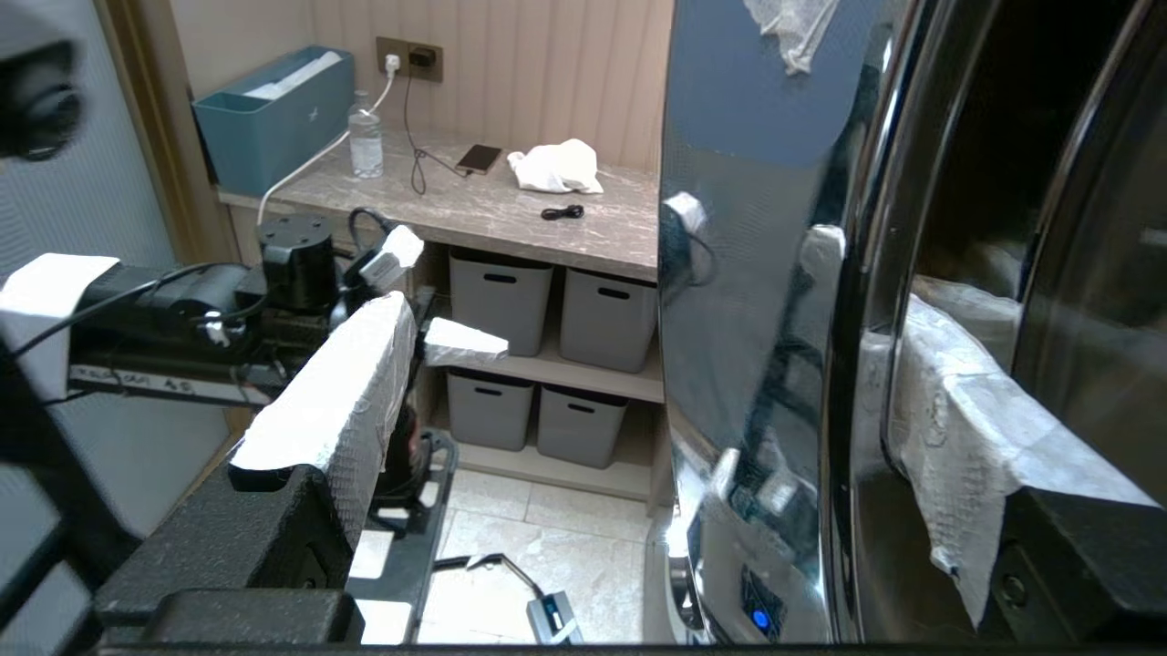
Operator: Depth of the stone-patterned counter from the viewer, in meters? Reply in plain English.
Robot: From the lens, the stone-patterned counter is about 1.32 m away.
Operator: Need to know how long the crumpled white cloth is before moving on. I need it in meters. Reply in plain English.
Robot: The longest side of the crumpled white cloth is approximately 0.21 m.
